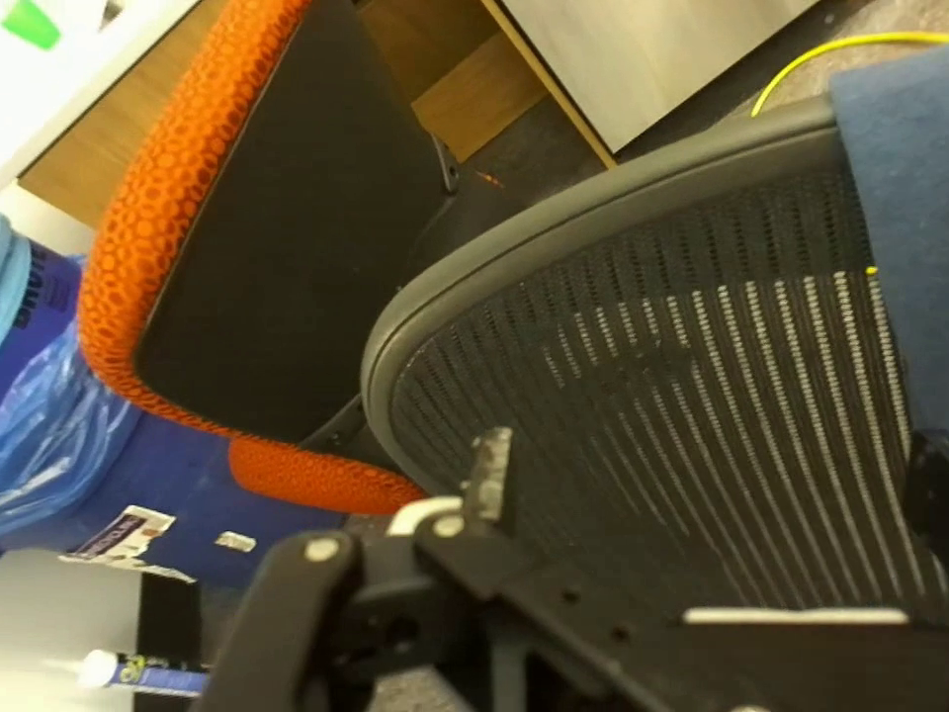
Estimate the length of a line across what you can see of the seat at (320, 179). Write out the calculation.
Real size ≈ 44.1 cm
Opposite edges: (233, 436), (368, 39)
Size in pixels = sqrt((368 - 233)^2 + (436 - 39)^2) = 419 px
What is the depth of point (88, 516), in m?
1.25
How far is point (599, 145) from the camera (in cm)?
154.4
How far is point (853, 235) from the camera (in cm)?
24.0
